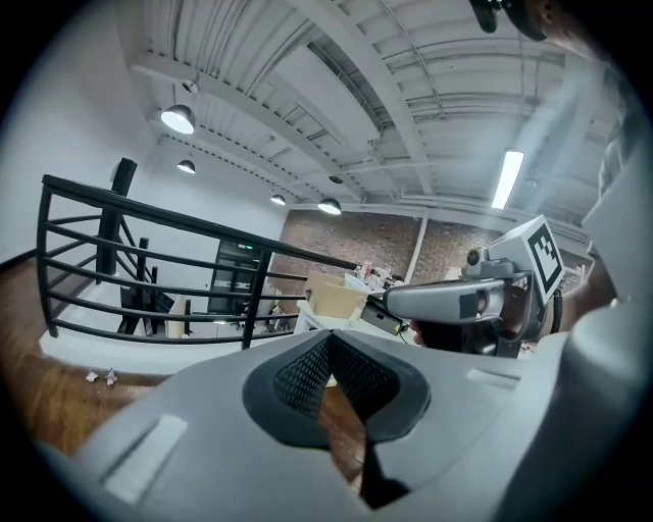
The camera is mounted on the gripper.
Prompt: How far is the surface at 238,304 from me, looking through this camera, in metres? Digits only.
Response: 5.63

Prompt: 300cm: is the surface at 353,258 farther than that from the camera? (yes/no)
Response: yes

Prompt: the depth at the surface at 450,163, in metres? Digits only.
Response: 1.71

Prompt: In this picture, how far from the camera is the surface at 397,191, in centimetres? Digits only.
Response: 301

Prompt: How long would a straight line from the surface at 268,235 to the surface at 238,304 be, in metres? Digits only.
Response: 3.17

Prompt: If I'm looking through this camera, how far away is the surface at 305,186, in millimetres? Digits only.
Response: 4943

